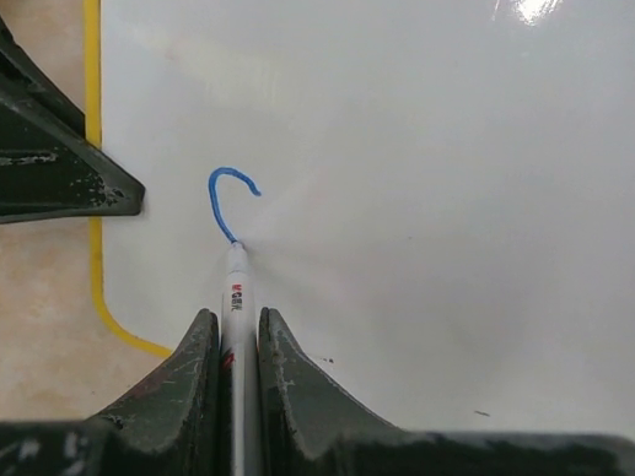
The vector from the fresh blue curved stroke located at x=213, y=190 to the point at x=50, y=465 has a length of 17.3 centimeters.
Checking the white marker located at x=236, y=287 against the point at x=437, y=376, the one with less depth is the white marker located at x=236, y=287.
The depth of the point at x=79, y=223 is 29.3 centimeters.
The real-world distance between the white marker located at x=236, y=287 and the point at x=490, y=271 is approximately 9.4 centimeters.
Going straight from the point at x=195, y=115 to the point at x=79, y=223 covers 14.5 centimeters.
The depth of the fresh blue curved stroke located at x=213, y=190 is 20.1 centimeters.
